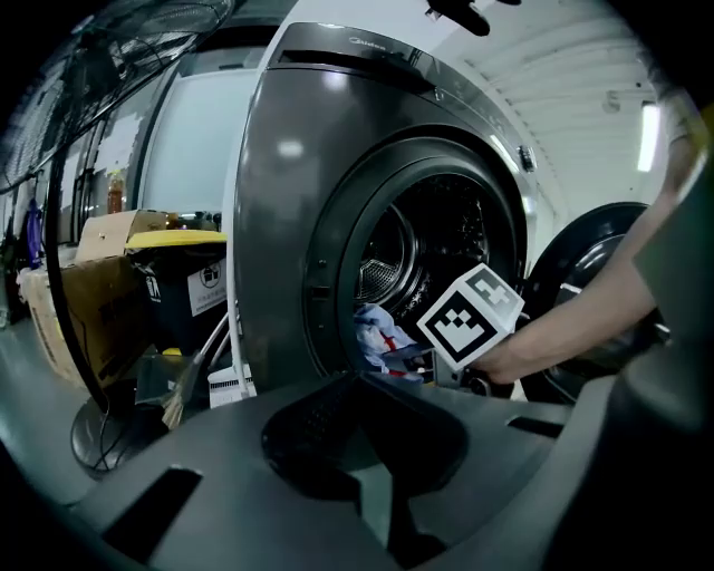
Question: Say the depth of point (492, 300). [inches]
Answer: About 4.9 in from the camera.

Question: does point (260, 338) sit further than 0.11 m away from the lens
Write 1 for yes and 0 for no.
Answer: 1

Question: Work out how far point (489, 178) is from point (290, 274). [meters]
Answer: Estimated: 0.330 m.

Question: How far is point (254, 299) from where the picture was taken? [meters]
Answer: It's about 0.151 m away.

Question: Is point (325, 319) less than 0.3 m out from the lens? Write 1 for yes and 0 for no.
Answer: 1

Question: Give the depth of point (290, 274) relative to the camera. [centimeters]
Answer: That's 15.3 cm.

